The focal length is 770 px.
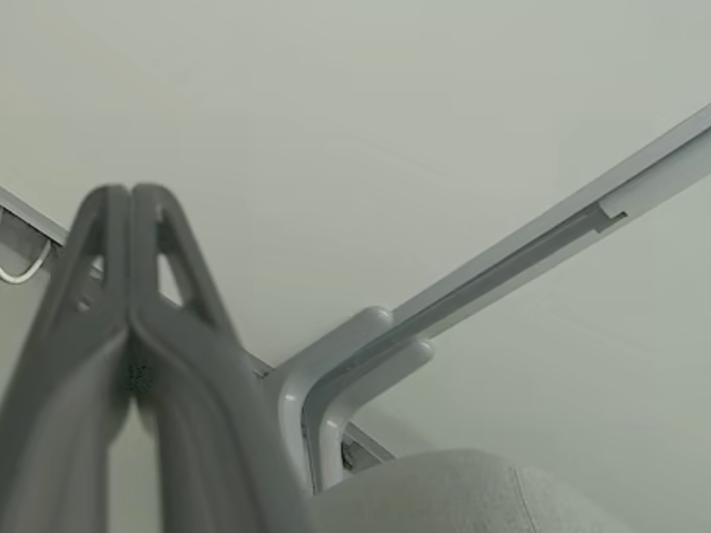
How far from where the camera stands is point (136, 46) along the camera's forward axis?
0.682 meters

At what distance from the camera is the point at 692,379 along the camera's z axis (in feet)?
3.663

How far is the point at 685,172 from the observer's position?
0.897 meters

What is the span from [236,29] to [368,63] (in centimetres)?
13.2

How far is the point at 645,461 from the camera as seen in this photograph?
1.228 m

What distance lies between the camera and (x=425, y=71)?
75.8cm

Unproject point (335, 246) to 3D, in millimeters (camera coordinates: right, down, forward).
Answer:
(-22, -23, 887)

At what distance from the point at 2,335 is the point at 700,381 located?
2.821 feet

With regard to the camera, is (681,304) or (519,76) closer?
(519,76)

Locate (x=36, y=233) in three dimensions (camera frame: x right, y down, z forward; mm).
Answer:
(-379, -35, 886)

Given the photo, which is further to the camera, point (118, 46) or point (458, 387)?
point (458, 387)

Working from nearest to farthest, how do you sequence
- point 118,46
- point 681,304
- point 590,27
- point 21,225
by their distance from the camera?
1. point 118,46
2. point 590,27
3. point 21,225
4. point 681,304

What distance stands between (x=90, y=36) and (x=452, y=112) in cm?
36.2

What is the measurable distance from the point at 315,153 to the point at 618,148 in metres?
0.306

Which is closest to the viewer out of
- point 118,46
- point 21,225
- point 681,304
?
point 118,46

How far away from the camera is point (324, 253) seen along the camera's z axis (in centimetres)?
89.4

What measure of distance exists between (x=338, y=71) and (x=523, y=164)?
0.747ft

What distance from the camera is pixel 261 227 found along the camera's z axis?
85.3cm

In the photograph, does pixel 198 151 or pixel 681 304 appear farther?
pixel 681 304

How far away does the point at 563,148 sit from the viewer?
85.0 centimetres

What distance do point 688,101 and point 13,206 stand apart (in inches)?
27.07

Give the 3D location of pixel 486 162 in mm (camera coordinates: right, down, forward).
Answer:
(132, -109, 845)

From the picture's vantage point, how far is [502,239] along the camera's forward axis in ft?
3.022
